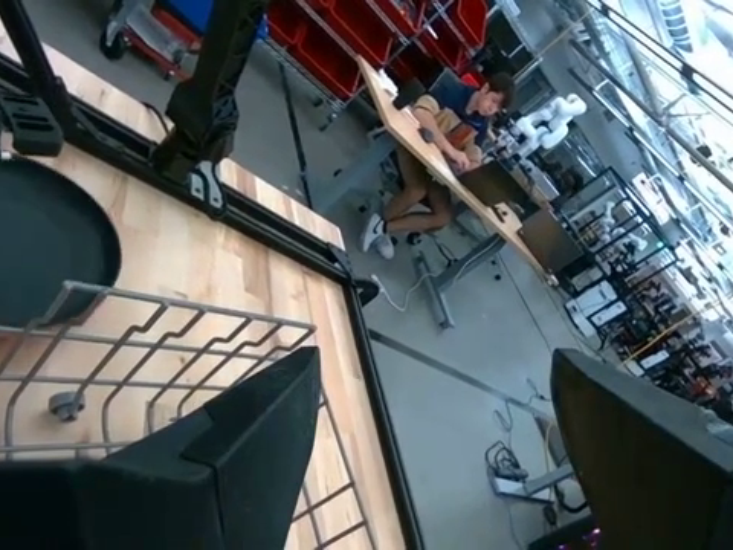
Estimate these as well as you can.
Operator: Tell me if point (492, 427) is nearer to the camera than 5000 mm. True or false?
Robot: true
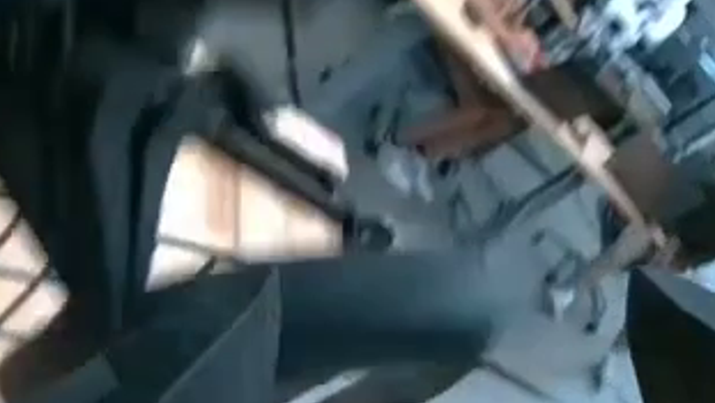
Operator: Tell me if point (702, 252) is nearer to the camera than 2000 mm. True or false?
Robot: false
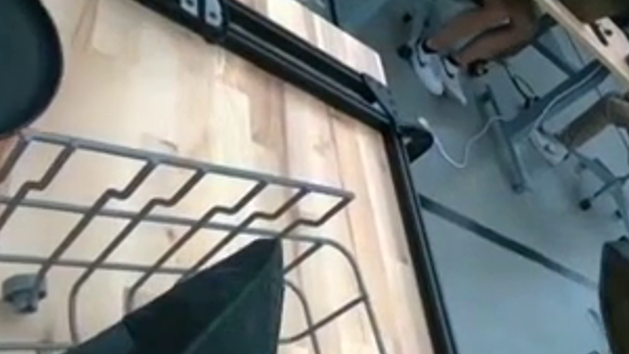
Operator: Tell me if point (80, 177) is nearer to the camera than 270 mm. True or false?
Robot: false
